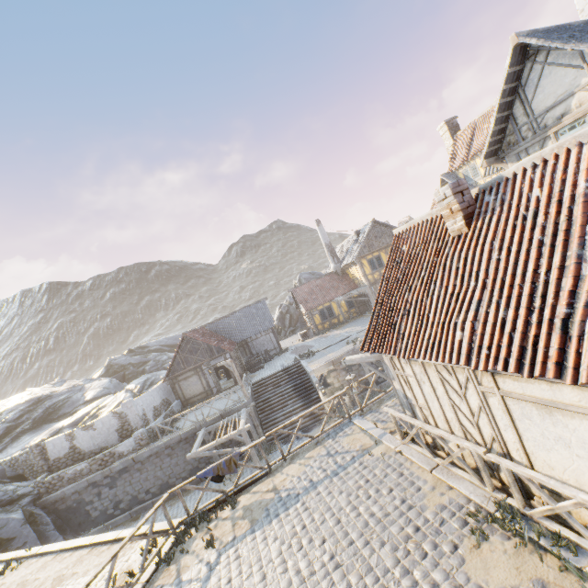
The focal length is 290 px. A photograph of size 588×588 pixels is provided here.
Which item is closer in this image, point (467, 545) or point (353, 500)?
point (467, 545)

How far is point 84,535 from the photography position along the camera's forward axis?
17734 millimetres

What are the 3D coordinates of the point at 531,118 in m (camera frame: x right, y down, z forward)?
(8.20, -6.05, 10.16)

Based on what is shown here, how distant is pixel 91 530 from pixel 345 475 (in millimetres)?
18897

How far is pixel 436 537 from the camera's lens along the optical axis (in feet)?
18.9

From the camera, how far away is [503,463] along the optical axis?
17.5 feet

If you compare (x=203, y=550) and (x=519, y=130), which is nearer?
(x=203, y=550)

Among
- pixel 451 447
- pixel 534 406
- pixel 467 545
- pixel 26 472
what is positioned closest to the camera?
pixel 534 406

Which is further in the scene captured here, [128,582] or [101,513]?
[101,513]

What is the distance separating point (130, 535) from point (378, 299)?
9.73m

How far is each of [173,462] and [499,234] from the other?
70.2 ft

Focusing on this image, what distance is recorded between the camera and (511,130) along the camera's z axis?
10852 millimetres

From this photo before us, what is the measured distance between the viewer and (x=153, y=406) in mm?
22203

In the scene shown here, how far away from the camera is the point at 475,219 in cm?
673

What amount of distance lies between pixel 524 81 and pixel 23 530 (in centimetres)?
3106

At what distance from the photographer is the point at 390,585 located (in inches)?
208

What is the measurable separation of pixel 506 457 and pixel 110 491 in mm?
22196

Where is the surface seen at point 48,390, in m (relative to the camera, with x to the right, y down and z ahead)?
(-26.27, 10.36, 31.42)

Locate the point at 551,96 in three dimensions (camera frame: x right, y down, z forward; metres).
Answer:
(8.32, -6.39, 9.49)

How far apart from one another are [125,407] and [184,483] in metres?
13.0

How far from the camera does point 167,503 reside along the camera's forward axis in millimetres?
17953

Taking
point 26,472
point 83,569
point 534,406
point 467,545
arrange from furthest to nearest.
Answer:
point 26,472
point 83,569
point 467,545
point 534,406

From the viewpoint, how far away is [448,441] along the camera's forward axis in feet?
23.6
